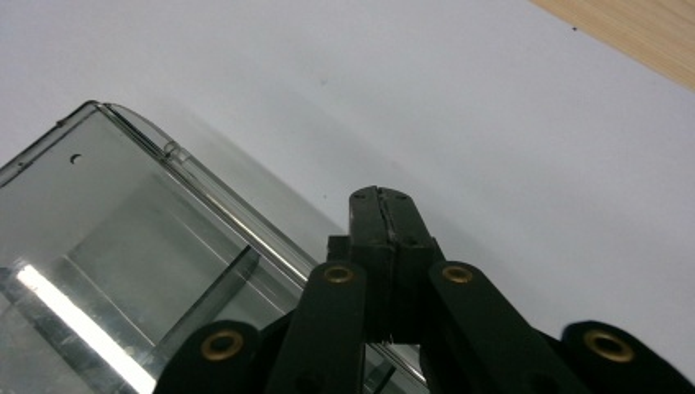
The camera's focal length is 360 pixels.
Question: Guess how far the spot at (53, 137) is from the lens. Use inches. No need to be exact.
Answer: 6in.

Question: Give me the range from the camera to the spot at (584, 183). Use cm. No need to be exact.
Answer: 16cm.

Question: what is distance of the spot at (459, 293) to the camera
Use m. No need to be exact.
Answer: 0.07m.

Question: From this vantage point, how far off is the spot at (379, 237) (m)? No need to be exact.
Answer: 0.08m.

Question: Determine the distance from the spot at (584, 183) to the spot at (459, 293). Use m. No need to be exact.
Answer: 0.12m.

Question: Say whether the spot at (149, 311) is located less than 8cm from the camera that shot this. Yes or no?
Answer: No.

